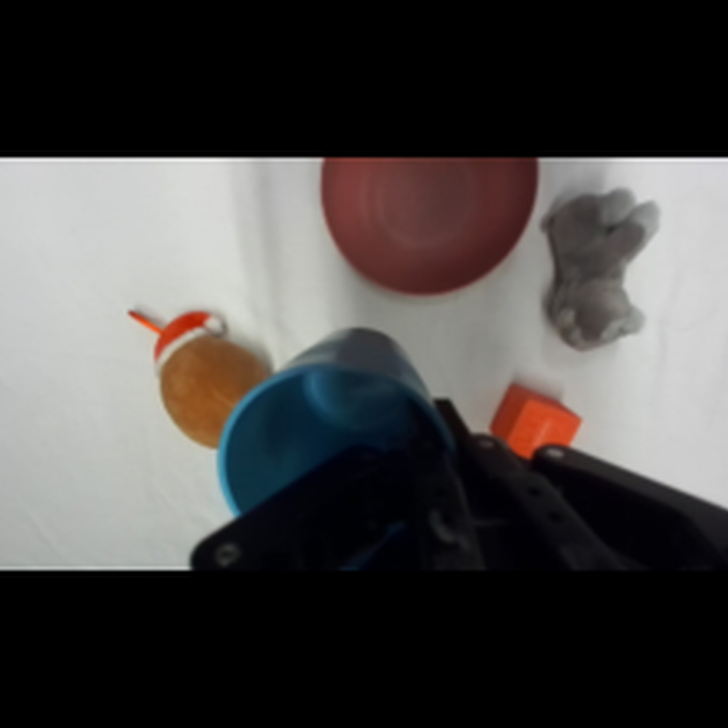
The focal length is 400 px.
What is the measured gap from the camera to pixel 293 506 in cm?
9.4

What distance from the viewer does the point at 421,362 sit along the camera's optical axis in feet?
1.372

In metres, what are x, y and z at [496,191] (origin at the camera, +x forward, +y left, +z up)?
(0.366, -0.122, 0.158)

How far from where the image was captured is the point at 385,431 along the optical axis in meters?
0.193

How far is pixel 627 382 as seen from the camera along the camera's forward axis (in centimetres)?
40.7

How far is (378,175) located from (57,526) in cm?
55.9

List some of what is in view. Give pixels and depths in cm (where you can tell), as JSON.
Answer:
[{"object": "cup", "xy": [316, 427]}, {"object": "bowl", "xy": [427, 218], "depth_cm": 38.5}]

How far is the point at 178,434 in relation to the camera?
0.455 m

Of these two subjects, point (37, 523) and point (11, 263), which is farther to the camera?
point (37, 523)

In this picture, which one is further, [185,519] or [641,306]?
[185,519]

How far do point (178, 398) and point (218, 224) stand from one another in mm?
179

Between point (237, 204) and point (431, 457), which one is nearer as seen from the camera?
point (431, 457)

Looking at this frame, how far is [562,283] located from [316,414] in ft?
0.955

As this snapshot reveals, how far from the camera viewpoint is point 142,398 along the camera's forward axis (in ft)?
1.471

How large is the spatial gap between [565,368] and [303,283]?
0.285 m

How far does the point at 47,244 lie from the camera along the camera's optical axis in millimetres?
419

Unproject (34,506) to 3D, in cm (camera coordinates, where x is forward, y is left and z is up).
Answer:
(48.5, 40.4, -17.6)

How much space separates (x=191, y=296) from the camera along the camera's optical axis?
421 millimetres
